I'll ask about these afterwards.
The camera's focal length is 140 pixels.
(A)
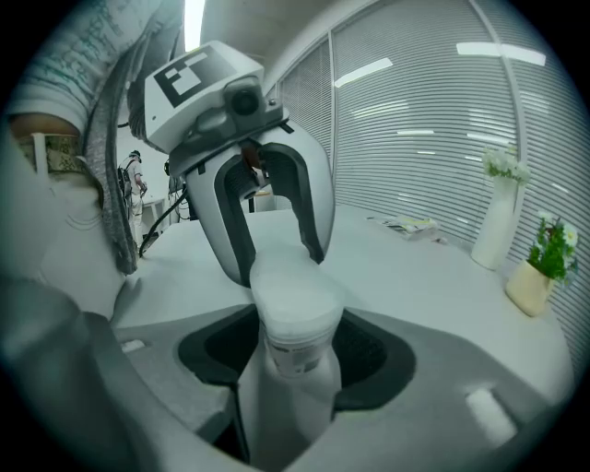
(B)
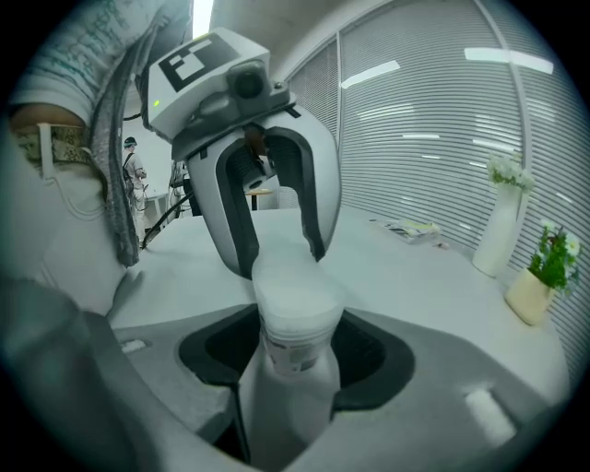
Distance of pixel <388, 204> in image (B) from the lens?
The z-distance from the camera to pixel <388, 204> in image (B) is 72.9 centimetres.
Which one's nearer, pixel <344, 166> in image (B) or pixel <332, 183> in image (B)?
Of pixel <344, 166> in image (B) and pixel <332, 183> in image (B), nearest the camera position is pixel <332, 183> in image (B).
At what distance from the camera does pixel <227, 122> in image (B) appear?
Along the camera's viewing axis, pixel <227, 122> in image (B) is 9.3 centimetres out.
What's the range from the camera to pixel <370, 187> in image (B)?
The distance between the camera and pixel <370, 187> in image (B) comes out to 81.1 centimetres.
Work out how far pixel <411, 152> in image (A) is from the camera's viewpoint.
Pixel <411, 152> in image (A) lies at roughly 53.4 centimetres from the camera.
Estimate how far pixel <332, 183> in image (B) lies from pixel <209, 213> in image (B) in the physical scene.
The distance from pixel <209, 213> in image (B) to pixel <332, 183> in image (B) is 9.8 centimetres.
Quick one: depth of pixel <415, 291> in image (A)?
The range from the camera to pixel <415, 291> in image (A) is 16.4 centimetres.
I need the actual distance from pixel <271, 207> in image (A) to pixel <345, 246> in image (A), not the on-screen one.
As the crow flies, pixel <271, 207> in image (A) to pixel <345, 246> in image (A) is 195.5 centimetres.
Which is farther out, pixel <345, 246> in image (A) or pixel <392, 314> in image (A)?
Of pixel <345, 246> in image (A) and pixel <392, 314> in image (A), the one sitting further away is pixel <345, 246> in image (A).
